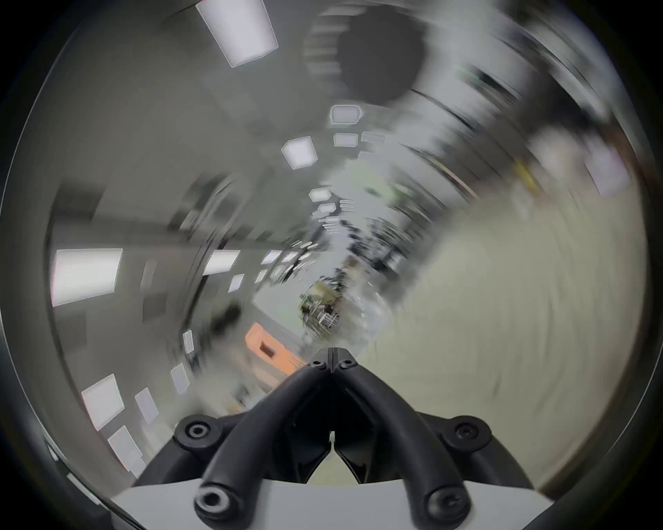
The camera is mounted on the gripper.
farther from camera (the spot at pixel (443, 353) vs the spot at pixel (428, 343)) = spot at pixel (428, 343)
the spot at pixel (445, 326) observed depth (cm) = 61
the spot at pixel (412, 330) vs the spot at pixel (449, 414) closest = spot at pixel (449, 414)
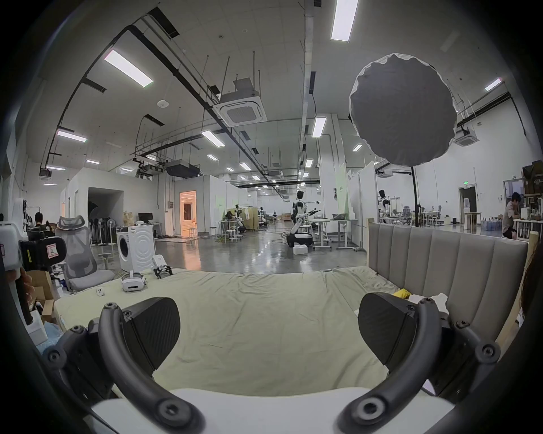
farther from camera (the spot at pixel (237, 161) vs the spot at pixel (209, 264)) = spot at pixel (237, 161)
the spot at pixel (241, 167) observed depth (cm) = 780
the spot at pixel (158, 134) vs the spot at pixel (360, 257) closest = spot at pixel (360, 257)
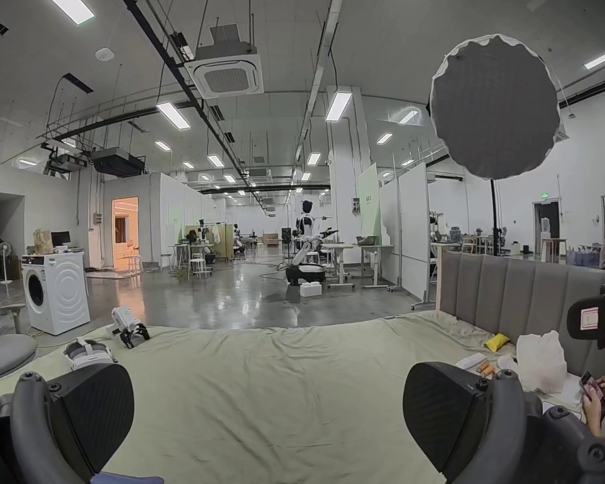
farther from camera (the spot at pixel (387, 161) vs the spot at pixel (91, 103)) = spot at pixel (387, 161)
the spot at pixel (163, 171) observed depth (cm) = 686
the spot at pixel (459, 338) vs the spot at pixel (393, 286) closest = spot at pixel (459, 338)
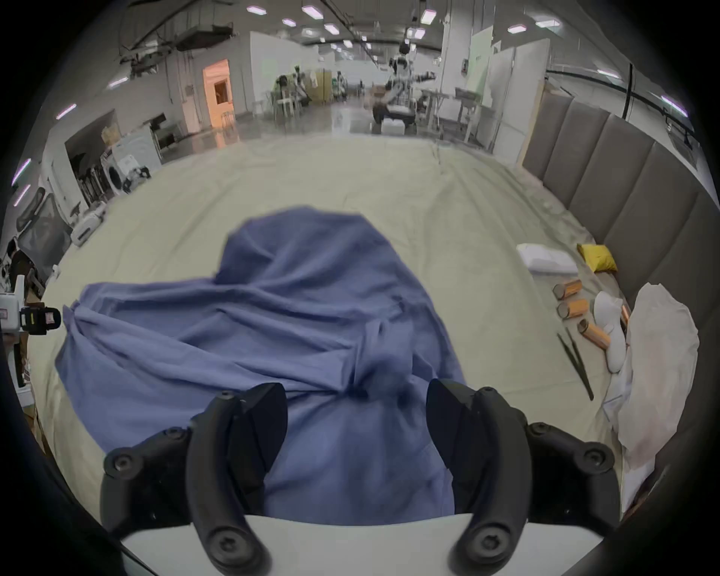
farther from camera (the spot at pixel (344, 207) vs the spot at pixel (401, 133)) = spot at pixel (401, 133)
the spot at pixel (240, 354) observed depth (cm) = 18
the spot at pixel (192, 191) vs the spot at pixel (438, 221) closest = spot at pixel (438, 221)
